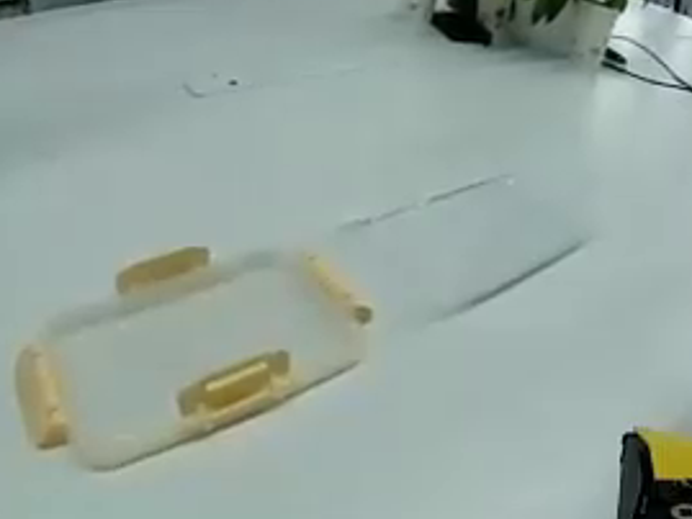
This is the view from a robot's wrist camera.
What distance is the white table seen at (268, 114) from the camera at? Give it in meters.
The white table seen at (268, 114) lies at roughly 0.558 metres from the camera.
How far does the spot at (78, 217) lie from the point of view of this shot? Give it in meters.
The spot at (78, 217) appears at a camera distance of 0.388 metres.
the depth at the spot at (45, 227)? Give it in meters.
The distance between the lens and the spot at (45, 227) is 0.374 metres.
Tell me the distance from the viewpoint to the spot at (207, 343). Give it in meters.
The range from the camera to the spot at (207, 343) is 0.309 metres.
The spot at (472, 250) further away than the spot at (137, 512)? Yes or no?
yes
